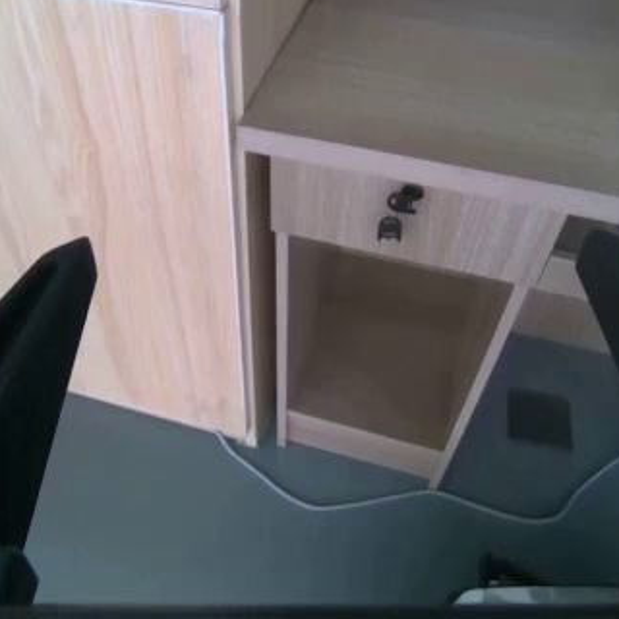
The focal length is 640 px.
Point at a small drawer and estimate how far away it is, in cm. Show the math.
Position in the image: (474, 235)
Endpoints: (271, 194), (550, 251)
Size in the image = √((550 − 271)² + (251 − 194)²) = 285 px
Real size ≈ 26.1 cm
Depth = focal length × real size ÷ size in the image = 640 × 26.1 ÷ 285 = 58.6 cm
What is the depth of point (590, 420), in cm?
103.3
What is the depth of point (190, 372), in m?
0.880
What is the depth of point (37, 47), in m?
0.563
